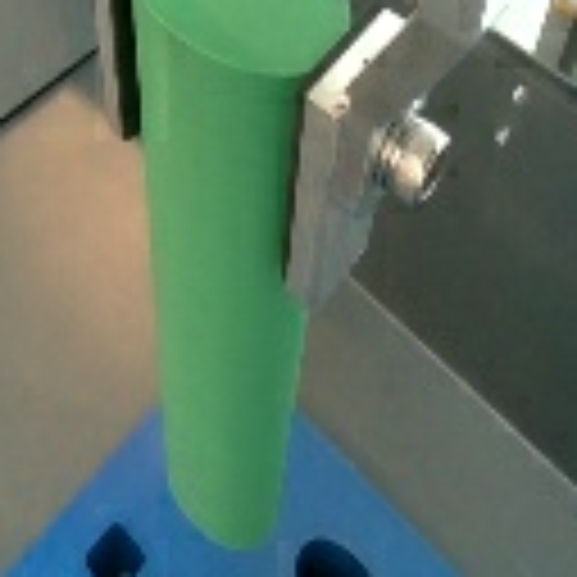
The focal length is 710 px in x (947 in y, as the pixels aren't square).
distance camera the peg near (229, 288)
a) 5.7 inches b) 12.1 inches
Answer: a
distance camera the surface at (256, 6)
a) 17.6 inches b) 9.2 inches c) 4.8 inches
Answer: c
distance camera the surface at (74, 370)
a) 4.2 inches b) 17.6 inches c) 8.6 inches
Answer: b
